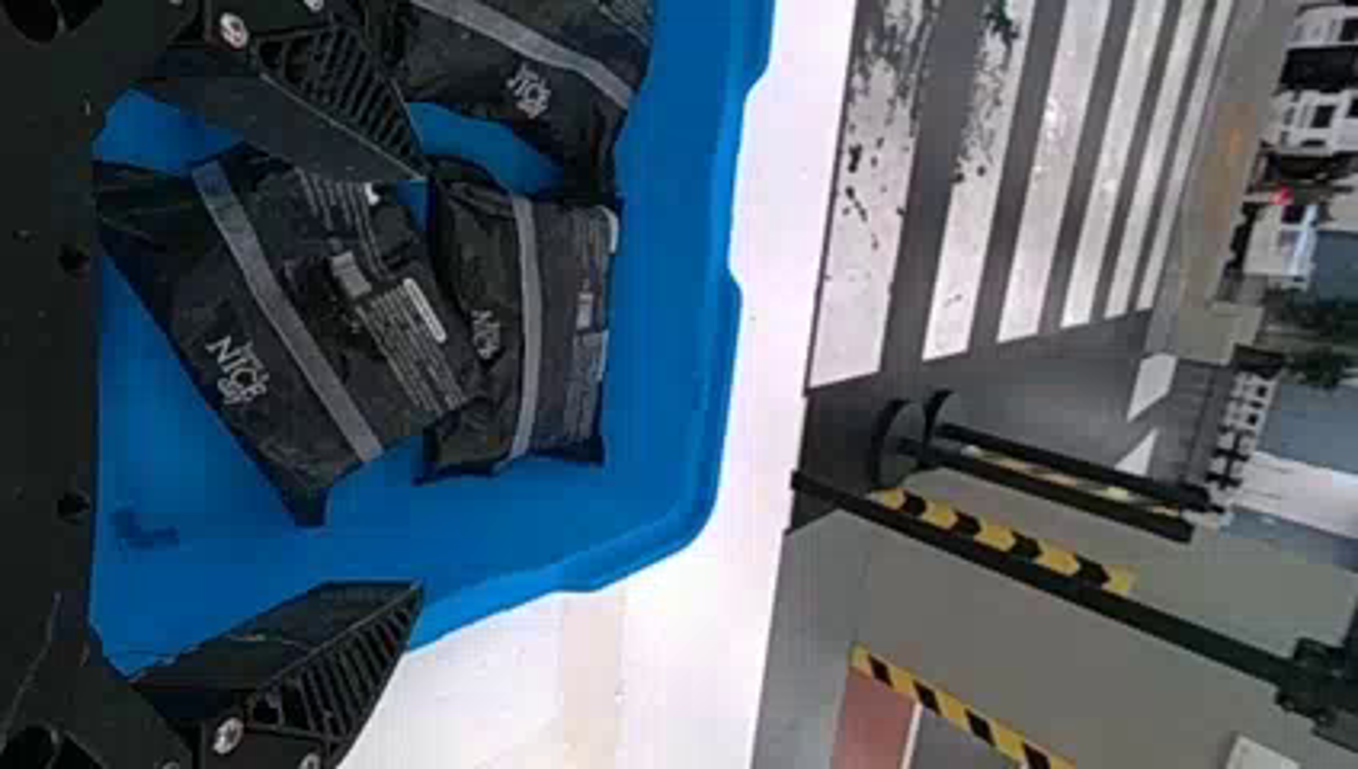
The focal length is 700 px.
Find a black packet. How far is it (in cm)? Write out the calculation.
Position in the image: (270, 257)
Opposite edges: (184, 361), (409, 213)
Apparent span = √((409 - 184)² + (361 - 213)²) = 269 px
Real span ≈ 8.0 cm
Depth = focal length · real span / apparent span = 700 · 8.0 / 269 = 20.8 cm
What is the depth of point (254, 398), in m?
0.215
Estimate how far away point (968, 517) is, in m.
2.339
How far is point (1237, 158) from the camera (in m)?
5.898
